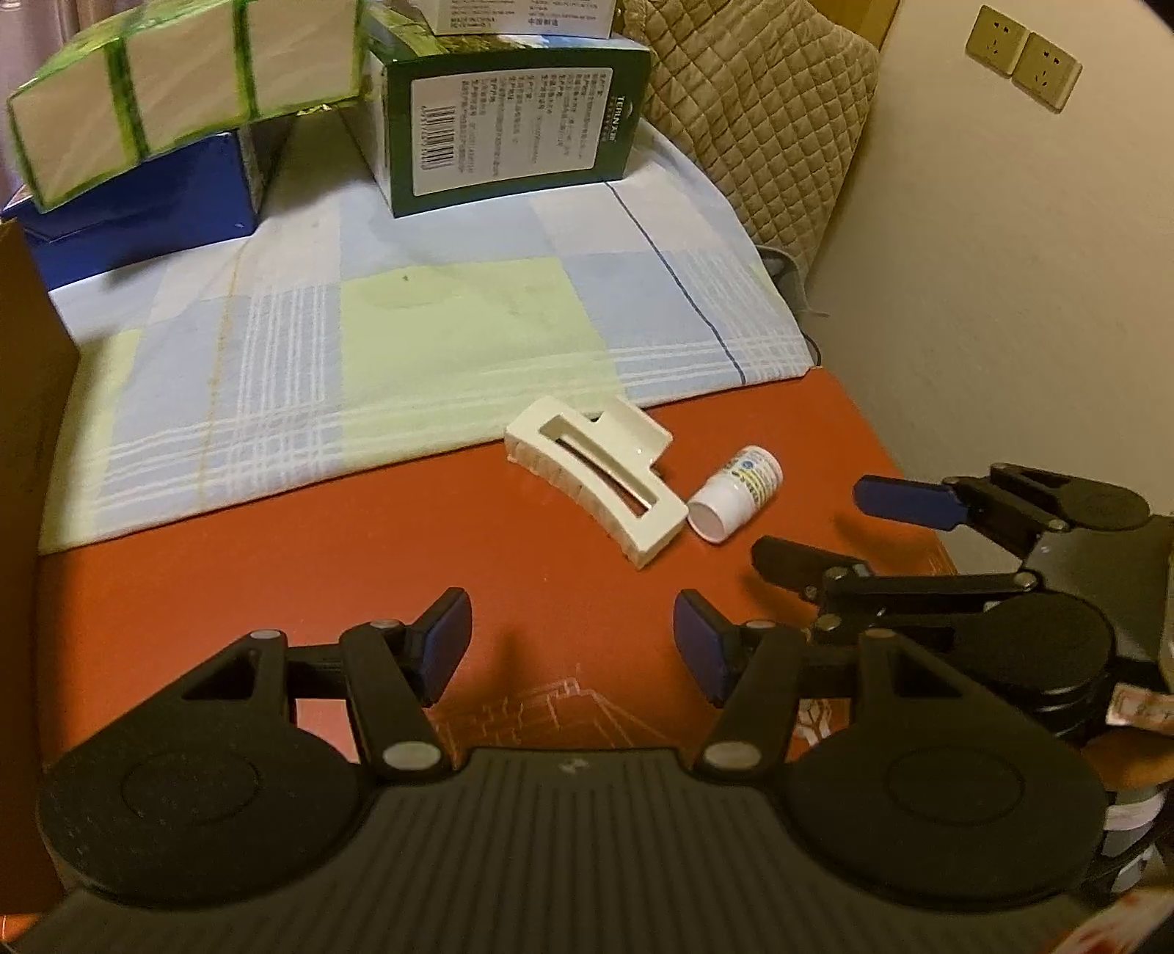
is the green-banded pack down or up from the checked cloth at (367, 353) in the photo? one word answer Up.
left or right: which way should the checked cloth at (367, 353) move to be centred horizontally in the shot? Right.
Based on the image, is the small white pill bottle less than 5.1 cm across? Yes.
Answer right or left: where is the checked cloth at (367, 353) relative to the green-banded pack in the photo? Right.
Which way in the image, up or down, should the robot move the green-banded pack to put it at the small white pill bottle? Down.
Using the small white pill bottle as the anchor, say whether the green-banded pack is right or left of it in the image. Left.
